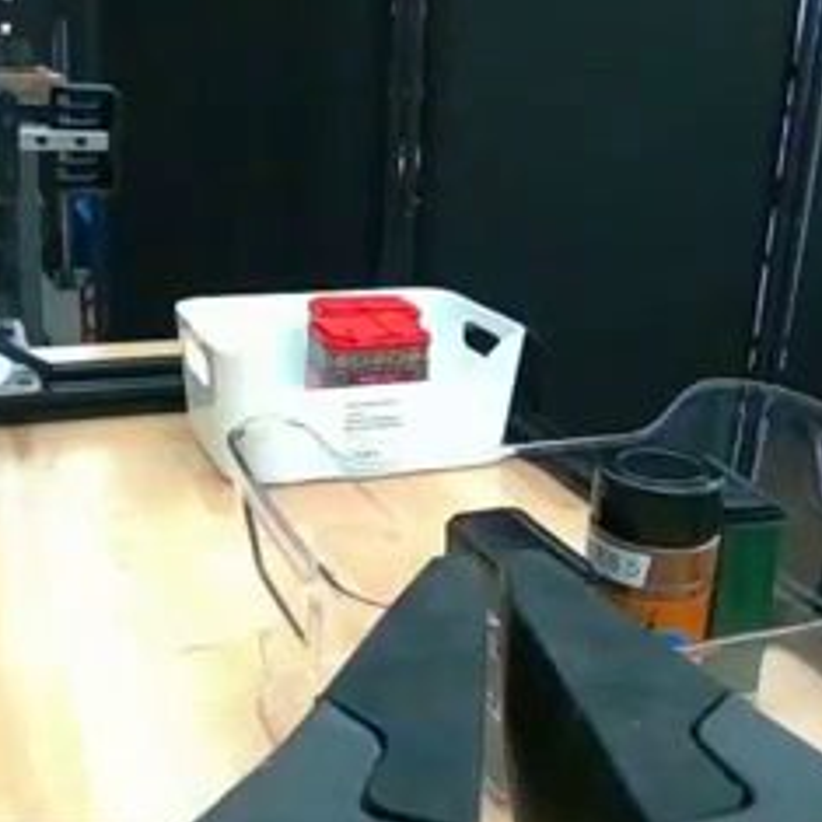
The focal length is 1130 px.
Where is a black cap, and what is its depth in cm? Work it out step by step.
Position in the image: (659, 508)
Endpoints: (592, 498), (718, 498)
Size in pixels = 718 - 592 = 126 px
Real size ~ 4.1 cm
Distance = focal length * real size / size in pixels = 1130 * 4.1 / 126 = 36.8 cm
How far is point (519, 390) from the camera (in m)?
0.813
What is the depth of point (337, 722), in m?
0.071
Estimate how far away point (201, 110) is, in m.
1.551
